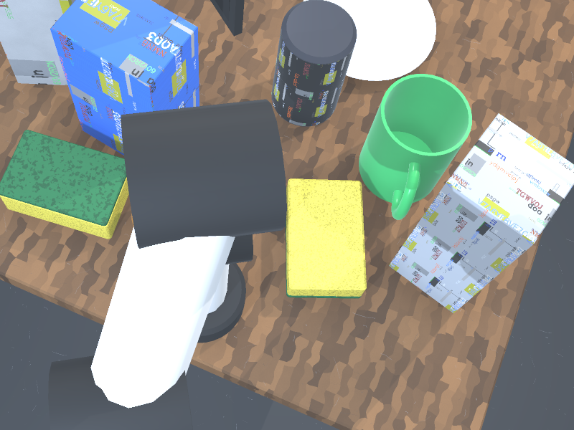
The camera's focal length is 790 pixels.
Operator: From the camera, how far is the can near (312, 61)?
Robot: 0.67 m
Operator: From the camera, how far is the sponge near (65, 184)?
Robot: 0.69 m
Operator: From the camera, how far is the plate near (389, 36)?
Robot: 0.83 m
Operator: From the camera, how far is the box near (125, 62)?
Robot: 0.60 m
Operator: From the camera, how far is the point at (416, 196)?
Robot: 0.75 m
Operator: From the camera, how far is the point at (375, 70)?
Robot: 0.80 m
Operator: How much depth separates the point at (113, 140) from the point at (519, 334)?
Robot: 0.83 m
Operator: distance camera the point at (62, 50)
Robot: 0.62 m
